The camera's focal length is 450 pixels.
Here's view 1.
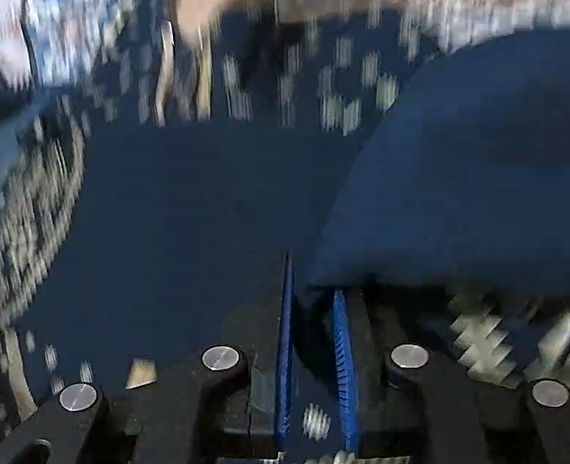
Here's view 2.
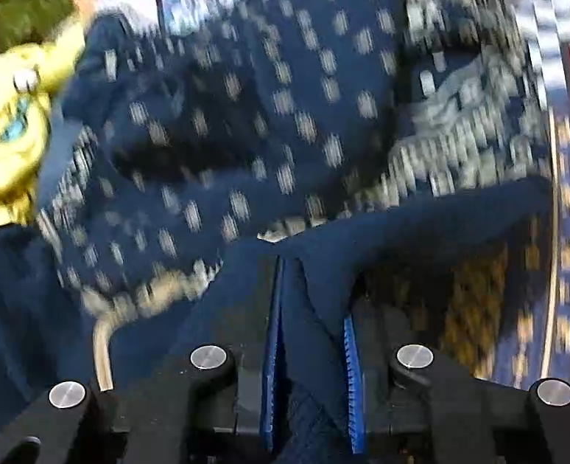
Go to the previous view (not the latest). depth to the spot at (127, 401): 72 mm
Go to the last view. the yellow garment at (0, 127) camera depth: 474 mm
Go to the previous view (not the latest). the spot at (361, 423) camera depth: 65 mm
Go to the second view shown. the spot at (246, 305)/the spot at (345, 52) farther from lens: the spot at (345, 52)
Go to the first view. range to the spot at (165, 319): 211 mm
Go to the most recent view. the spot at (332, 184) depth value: 228 mm
